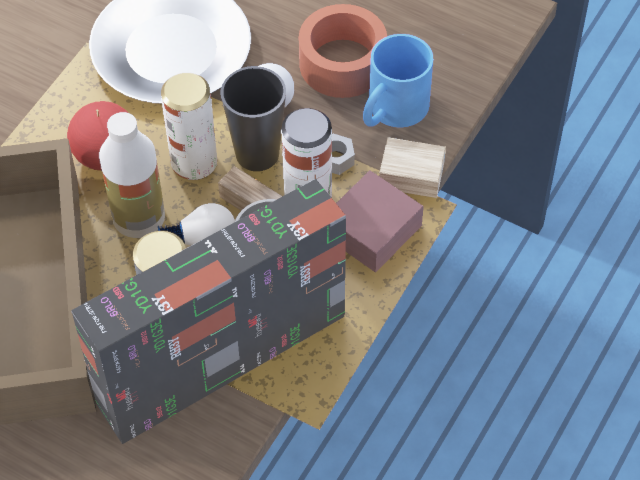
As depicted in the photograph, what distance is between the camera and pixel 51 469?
5.147 feet

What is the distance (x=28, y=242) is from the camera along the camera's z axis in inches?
67.54

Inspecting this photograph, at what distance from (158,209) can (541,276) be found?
88.4 cm

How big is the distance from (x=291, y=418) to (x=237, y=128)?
2.284 feet

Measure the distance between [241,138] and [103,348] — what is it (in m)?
0.376

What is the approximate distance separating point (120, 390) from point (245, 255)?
0.587ft

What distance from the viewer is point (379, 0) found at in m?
1.915

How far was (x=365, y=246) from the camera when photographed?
166.8cm

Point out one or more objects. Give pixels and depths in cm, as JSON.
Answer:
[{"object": "block", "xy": [413, 166], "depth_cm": 173.5}]

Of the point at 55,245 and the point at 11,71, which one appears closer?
the point at 55,245

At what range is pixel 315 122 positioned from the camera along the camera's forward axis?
164.0 cm

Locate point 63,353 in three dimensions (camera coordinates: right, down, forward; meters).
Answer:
(-0.270, 0.119, 1.638)

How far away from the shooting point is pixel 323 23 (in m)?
1.845

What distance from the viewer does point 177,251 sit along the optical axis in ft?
5.089

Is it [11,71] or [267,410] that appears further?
[11,71]

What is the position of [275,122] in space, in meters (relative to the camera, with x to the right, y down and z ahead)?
(-0.049, -0.128, 1.698)

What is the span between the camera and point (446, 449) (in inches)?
88.58

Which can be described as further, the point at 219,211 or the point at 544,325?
the point at 544,325
